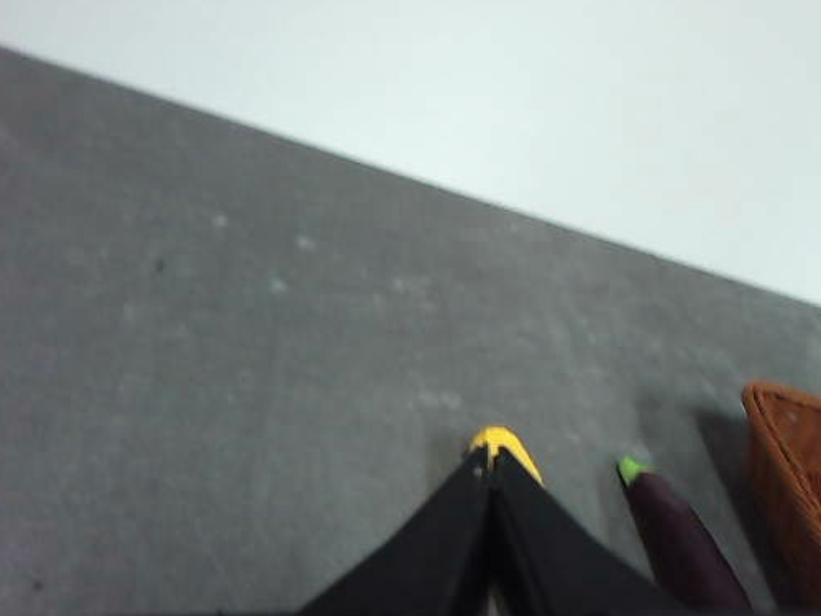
- How far off are the gripper fingertips from the long glossy purple eggplant at (692, 567) (millimetres)? Number only.
= 339
